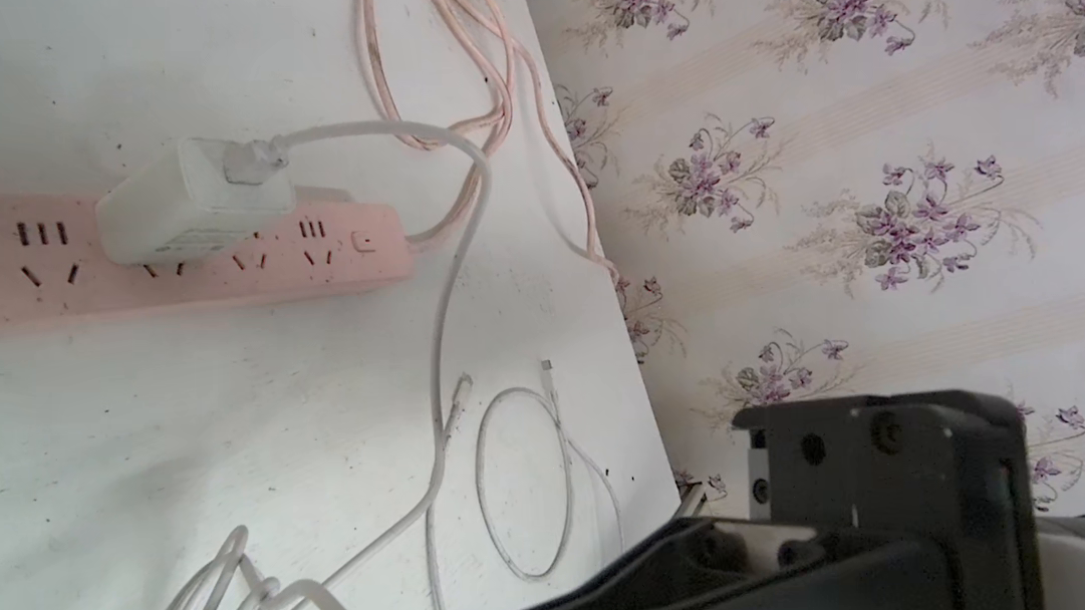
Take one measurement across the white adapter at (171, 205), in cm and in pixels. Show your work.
Physical span ≈ 7.6 cm
Edges: (100, 234), (286, 160)
Span in the image = √((286 - 100)² + (234 - 160)²) = 200 px
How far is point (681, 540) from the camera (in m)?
0.153
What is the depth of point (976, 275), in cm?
64.9
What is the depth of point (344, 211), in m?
0.370
